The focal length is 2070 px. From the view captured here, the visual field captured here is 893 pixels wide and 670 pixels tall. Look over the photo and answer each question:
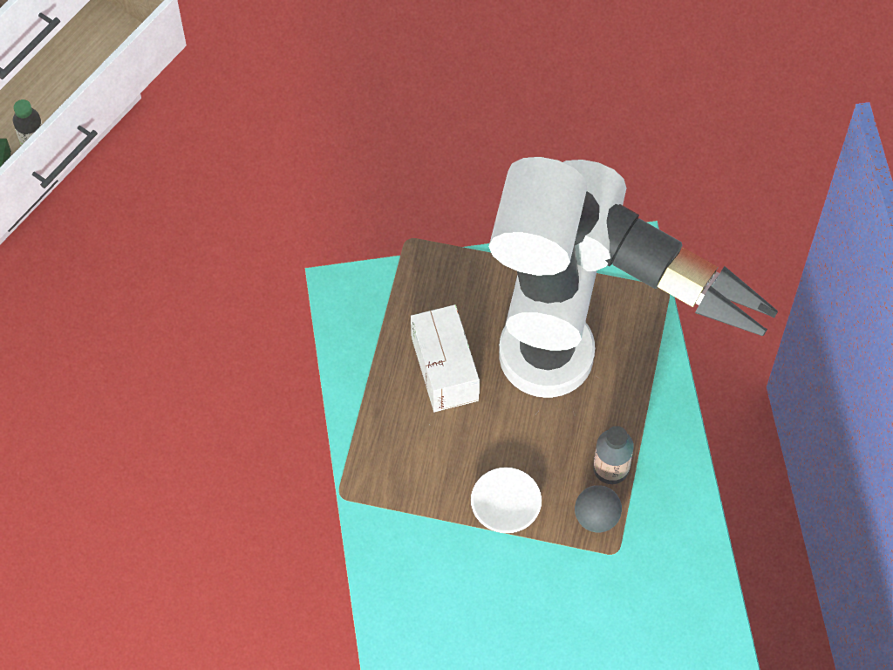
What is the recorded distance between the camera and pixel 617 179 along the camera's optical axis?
2.864 metres

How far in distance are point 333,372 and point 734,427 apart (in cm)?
101.8

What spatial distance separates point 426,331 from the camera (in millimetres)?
3015

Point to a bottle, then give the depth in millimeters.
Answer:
(613, 455), 2908 millimeters

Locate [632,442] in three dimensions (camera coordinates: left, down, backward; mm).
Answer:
(-263, 152, -2926)

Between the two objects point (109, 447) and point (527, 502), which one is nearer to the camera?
point (527, 502)

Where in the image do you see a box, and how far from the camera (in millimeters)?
(445,358), 2995 millimeters

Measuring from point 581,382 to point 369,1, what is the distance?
145.1 centimetres

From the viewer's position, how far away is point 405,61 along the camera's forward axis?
4.168 metres

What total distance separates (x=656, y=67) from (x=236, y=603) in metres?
1.380

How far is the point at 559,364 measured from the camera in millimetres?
3018

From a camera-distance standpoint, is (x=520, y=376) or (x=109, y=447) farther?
(x=109, y=447)

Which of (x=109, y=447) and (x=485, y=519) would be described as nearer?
(x=485, y=519)

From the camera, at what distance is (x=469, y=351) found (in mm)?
3000

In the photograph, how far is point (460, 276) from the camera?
313.9 cm

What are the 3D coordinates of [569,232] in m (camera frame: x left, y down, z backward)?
(-0.160, -0.133, -2.682)

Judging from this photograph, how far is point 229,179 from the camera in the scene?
404.4cm

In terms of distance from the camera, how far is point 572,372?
302.6 cm

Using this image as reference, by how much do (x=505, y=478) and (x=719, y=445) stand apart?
0.914 meters
